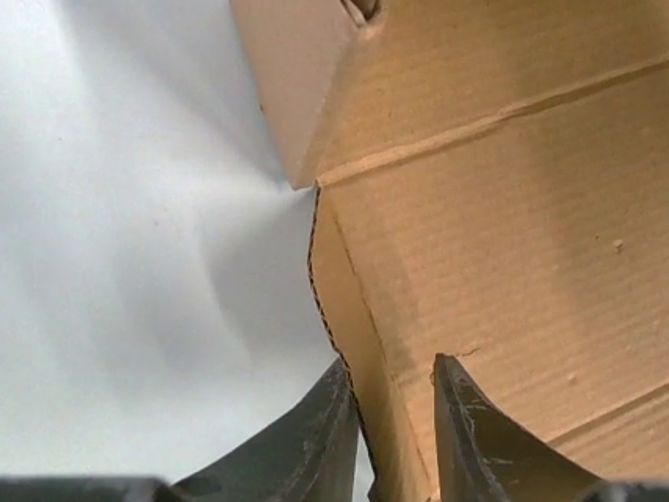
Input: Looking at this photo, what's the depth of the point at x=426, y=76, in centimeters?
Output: 16.3
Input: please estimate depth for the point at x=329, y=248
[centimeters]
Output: 15.7
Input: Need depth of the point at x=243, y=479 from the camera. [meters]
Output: 0.078
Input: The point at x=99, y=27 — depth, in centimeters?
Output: 15.2
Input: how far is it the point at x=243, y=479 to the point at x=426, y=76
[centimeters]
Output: 11.9
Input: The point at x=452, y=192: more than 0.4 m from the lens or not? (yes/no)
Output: No.
